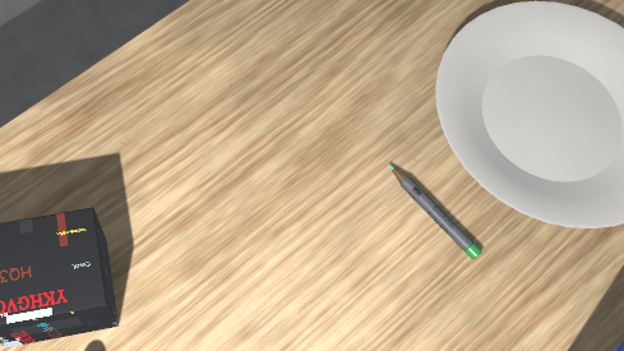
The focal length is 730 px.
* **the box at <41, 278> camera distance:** 42.9 centimeters
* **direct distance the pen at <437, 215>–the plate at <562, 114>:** 14.2 centimeters
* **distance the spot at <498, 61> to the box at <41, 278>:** 40.0 centimeters
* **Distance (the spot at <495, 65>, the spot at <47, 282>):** 39.4 centimeters
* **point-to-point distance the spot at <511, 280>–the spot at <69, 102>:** 35.9 centimeters
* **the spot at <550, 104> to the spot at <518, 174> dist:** 7.2 centimeters
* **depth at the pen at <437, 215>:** 56.2 centimeters
